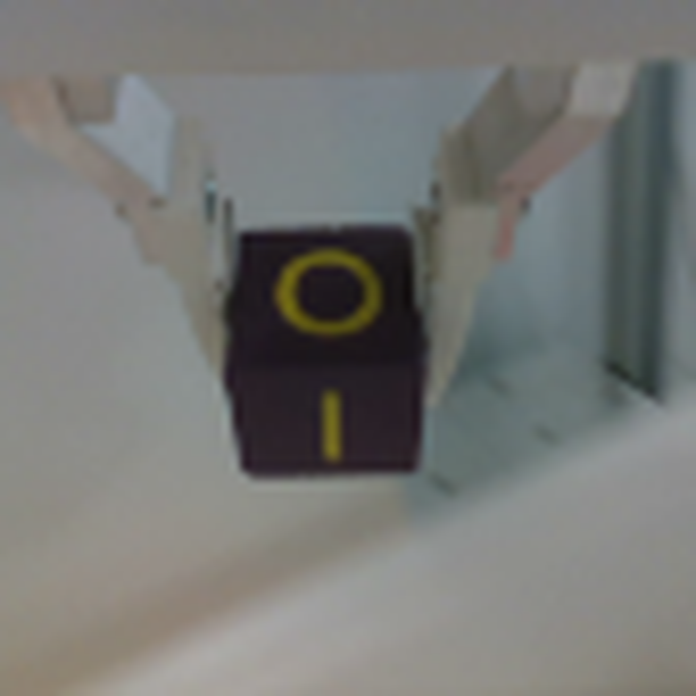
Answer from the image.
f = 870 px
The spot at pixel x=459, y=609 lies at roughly 22.8 cm from the camera.
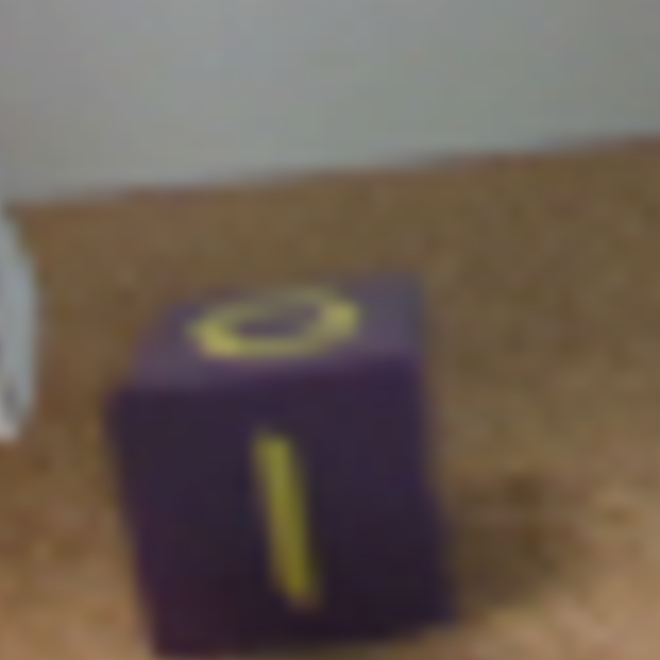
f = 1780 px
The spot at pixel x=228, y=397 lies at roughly 18.6 cm from the camera.
